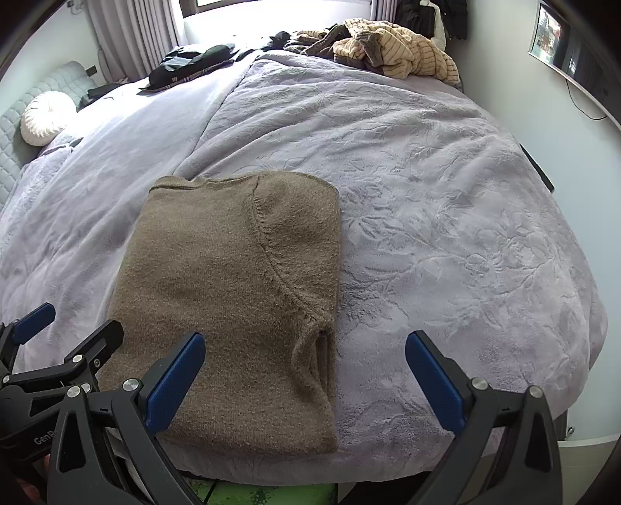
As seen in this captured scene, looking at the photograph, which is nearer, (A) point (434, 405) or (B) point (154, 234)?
(A) point (434, 405)

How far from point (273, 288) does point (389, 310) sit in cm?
10.2

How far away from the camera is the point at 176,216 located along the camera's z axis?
8.76 inches

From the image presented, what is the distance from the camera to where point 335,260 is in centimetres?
18.5

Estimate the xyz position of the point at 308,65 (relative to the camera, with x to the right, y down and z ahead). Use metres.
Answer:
(0.011, -0.593, 0.525)

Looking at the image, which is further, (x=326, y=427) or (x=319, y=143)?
(x=319, y=143)

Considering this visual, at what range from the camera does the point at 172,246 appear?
0.634ft

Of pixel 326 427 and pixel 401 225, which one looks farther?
pixel 401 225

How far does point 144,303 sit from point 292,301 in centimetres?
12.2

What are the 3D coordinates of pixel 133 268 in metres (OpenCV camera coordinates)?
(-0.154, 0.004, 0.175)

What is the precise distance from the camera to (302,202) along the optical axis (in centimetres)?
20.8

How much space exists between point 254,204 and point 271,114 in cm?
26.2

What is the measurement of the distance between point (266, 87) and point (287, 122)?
20.1cm

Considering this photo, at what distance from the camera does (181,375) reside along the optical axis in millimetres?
83

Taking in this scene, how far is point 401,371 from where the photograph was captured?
159 mm

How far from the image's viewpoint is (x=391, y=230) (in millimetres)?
247

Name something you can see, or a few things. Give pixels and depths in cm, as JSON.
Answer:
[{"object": "brown knit sweater", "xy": [233, 295], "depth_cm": 17.1}, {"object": "lilac bedspread", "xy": [446, 218], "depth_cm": 25.3}]

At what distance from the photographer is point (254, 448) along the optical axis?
0.369 ft
